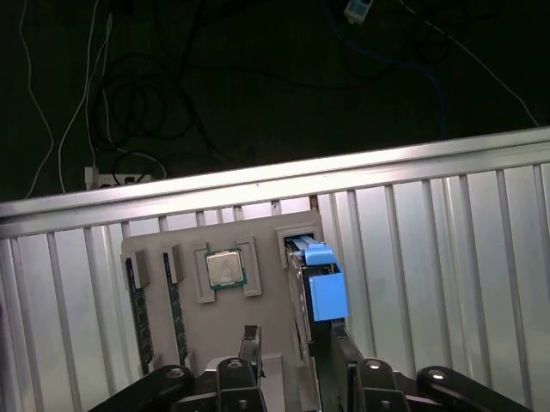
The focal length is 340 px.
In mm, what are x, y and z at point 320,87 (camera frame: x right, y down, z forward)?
(157, -432, 1182)

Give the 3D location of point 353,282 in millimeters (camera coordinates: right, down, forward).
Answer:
(83, 76, 357)

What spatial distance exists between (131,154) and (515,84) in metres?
1.384

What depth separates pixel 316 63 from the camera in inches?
46.45

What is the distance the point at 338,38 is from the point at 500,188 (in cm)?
100.5

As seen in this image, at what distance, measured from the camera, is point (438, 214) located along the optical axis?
356 mm

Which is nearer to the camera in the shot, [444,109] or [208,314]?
[208,314]

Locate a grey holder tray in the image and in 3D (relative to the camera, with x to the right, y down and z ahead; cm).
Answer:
(257, 309), at (-1.8, 10.1, 34.9)

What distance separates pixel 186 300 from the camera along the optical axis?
348 mm

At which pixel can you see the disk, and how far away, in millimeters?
(320, 287), 197 millimeters

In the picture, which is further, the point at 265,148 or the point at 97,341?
the point at 265,148

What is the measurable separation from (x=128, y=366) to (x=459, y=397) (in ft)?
1.157

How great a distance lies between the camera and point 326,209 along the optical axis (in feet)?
1.168

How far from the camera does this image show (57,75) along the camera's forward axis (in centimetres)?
119.4

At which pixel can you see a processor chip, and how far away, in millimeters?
(225, 268), 336 millimeters

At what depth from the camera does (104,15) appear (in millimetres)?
1183

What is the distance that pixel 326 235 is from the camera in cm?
35.6

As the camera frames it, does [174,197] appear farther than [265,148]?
No

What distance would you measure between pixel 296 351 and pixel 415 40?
1.219 meters

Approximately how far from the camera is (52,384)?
357mm
